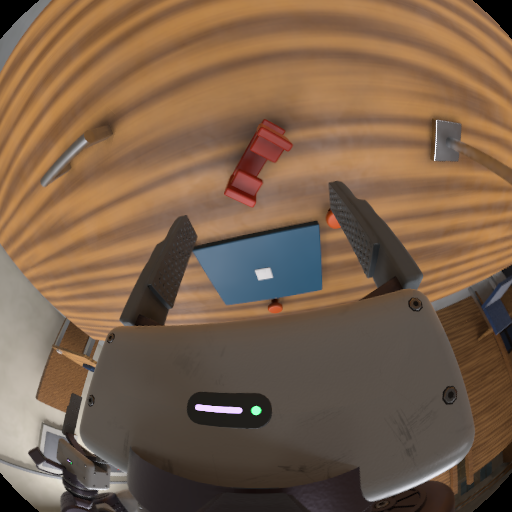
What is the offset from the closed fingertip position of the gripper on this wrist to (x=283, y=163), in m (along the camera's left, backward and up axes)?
(-0.029, -0.067, 0.071)

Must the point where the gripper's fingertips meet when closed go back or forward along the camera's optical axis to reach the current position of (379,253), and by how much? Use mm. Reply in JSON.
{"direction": "back", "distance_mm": 66}

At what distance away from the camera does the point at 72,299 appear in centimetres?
42.4

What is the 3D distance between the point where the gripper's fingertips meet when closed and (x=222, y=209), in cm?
11.9

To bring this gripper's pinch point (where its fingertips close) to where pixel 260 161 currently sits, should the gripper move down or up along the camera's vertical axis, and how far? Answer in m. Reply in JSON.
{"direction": "up", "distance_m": 0.068}

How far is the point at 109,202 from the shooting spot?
0.234 m

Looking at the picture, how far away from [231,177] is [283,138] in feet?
0.225

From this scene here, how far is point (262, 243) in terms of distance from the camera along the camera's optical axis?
0.271 meters

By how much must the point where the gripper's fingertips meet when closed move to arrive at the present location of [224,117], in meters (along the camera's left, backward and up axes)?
(0.034, -0.031, 0.111)

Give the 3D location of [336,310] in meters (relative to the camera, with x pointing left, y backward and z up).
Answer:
(-0.020, -0.046, -0.013)

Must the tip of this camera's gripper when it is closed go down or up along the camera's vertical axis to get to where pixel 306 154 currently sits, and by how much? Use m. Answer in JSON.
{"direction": "up", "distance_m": 0.080}

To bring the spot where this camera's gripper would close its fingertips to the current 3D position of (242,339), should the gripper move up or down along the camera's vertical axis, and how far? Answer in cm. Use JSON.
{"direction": "down", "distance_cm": 5.3}

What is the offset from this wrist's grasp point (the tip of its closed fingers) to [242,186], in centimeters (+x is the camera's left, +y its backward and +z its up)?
(1.4, -3.2, 3.0)

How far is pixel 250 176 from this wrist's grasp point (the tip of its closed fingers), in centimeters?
4.6

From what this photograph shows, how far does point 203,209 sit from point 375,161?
22.6 cm

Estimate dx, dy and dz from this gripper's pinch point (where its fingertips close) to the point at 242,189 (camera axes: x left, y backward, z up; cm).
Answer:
(1.4, -3.4, 2.8)

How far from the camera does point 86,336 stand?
2.211 meters

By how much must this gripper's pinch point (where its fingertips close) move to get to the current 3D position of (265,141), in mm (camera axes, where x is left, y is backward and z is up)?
(-6, -5, 61)

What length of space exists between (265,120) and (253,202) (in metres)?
0.089

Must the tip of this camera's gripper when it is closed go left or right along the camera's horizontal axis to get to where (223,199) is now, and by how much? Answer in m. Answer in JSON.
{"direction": "left", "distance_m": 0.041}
